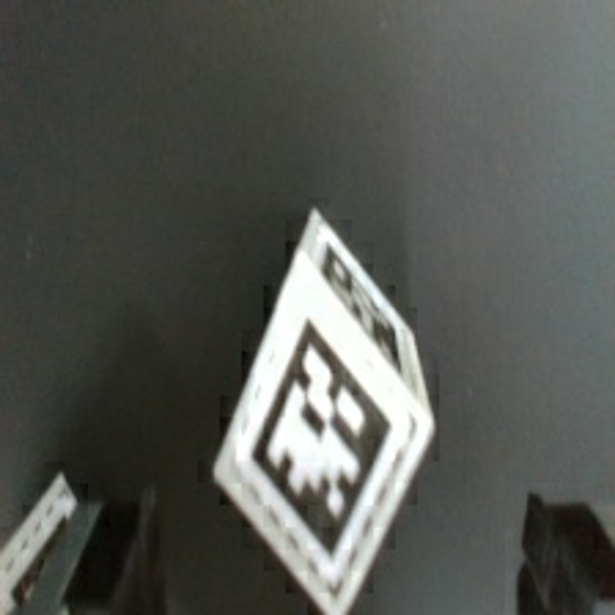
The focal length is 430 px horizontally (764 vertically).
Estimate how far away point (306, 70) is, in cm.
10.2
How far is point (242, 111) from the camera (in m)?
0.10
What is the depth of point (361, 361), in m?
0.08
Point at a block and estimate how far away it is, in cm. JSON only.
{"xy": [330, 426], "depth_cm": 8.2}
